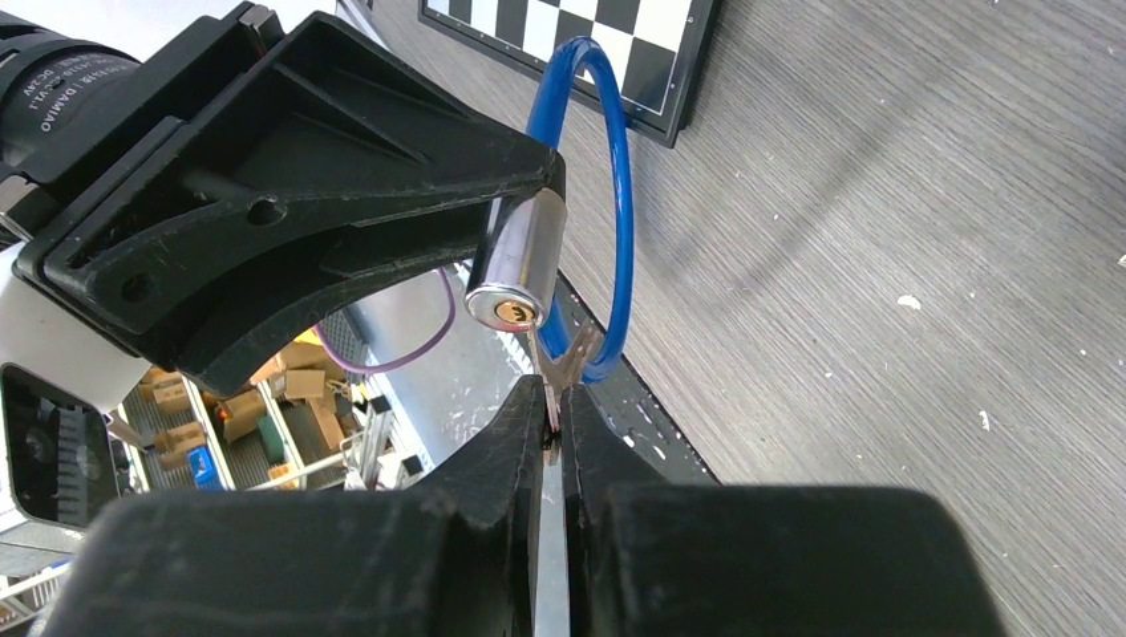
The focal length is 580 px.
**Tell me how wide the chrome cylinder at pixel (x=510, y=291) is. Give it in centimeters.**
2.4

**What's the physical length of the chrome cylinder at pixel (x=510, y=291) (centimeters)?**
4.1

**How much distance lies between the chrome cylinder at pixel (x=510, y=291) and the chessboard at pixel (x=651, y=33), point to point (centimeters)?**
24.4

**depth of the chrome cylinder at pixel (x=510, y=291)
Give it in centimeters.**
15.9

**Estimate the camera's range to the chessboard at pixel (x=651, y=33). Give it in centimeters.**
33.3

